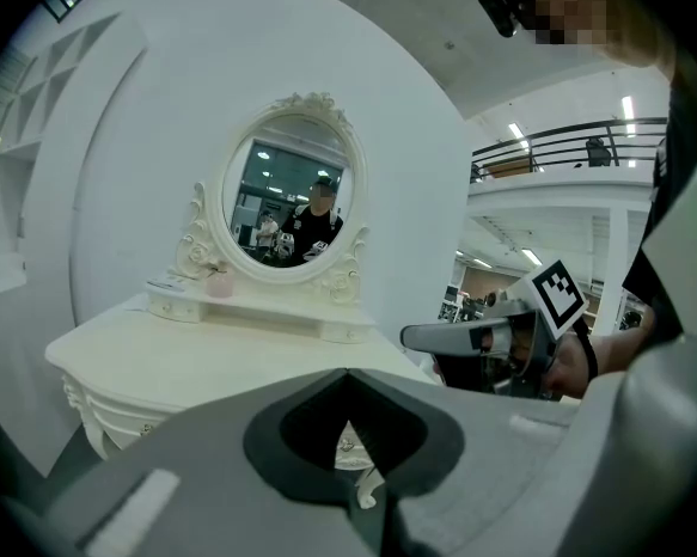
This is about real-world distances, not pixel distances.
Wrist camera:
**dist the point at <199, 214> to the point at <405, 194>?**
Roughly 77.2 cm.

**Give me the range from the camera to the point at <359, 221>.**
Roughly 63.7 cm.

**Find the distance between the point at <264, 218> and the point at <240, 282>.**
Roughly 23.4 cm.

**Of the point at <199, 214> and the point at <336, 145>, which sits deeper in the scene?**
The point at <336, 145>.

